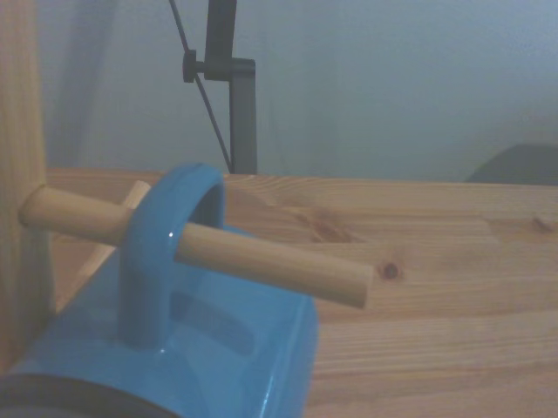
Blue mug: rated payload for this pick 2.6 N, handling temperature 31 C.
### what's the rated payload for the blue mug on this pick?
2.6 N

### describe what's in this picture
A glossy blue mug hangs by its handle on a wooden peg above a wooden surface, with a dark jointed stand against a pale wall behind.

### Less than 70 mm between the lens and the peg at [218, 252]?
No.

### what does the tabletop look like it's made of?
It looks like light knotty wood, probably pine.

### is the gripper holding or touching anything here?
No gripper contact visible

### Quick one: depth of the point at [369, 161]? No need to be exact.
Its depth is about 911 mm.

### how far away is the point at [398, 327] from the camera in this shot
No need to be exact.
It's roughly 399 mm from the lens.

